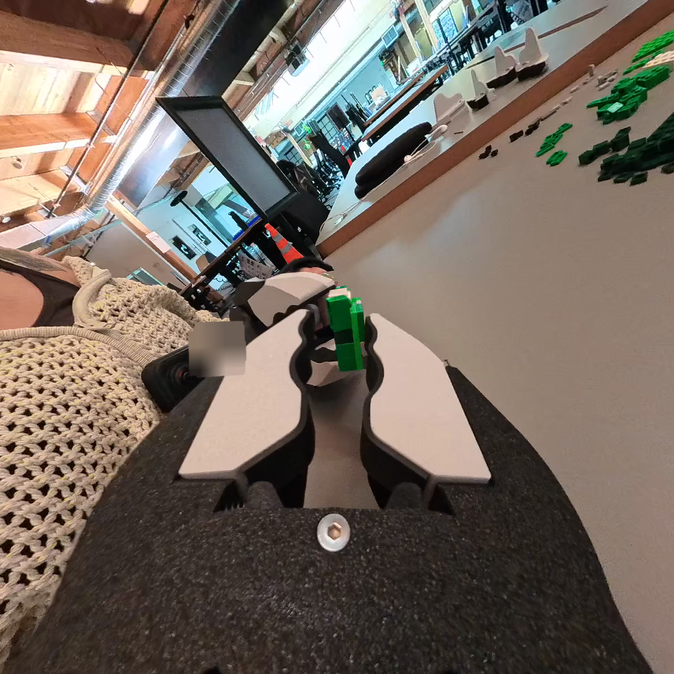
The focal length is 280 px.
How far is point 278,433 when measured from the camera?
0.232 ft

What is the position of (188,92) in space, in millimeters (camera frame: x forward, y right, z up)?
(4110, -2155, 3548)

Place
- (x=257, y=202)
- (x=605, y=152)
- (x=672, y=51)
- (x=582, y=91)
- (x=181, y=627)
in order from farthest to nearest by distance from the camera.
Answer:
(x=257, y=202)
(x=582, y=91)
(x=672, y=51)
(x=605, y=152)
(x=181, y=627)

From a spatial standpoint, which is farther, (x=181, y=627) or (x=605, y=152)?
(x=605, y=152)

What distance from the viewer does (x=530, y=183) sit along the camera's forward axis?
29.4cm

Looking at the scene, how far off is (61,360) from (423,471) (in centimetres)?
25.1

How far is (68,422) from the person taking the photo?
0.17 m

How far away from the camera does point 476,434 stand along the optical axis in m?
0.07

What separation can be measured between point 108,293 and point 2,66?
15.931 ft

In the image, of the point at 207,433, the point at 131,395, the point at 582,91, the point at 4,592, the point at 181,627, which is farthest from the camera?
the point at 582,91

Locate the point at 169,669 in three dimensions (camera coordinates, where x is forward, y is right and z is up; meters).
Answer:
(0.036, -0.022, -0.043)

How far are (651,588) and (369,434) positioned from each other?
10.6 cm

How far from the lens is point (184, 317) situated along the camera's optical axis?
1.143 ft

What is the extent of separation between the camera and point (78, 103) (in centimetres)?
397.7

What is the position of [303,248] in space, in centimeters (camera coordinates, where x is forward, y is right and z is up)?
(84.4, -9.9, 26.6)

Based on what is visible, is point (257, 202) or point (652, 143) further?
point (257, 202)

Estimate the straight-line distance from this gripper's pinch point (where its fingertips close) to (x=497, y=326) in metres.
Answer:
0.12

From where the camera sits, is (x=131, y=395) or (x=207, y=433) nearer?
(x=207, y=433)

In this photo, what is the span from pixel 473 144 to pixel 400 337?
0.51 m

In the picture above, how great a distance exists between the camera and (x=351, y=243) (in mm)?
563

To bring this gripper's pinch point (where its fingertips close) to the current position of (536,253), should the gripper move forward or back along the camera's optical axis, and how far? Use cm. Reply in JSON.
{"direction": "forward", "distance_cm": 7.4}

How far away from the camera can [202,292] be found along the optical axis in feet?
15.90

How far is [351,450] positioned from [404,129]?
4.008 ft

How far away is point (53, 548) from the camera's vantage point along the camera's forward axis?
0.15 metres

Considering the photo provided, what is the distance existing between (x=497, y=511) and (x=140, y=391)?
23.7 centimetres

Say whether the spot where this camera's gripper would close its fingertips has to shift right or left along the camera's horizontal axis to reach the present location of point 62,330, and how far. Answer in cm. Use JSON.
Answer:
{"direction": "left", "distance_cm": 20.9}

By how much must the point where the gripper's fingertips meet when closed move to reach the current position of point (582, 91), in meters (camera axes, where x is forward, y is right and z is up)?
(0.221, 0.316, 0.308)
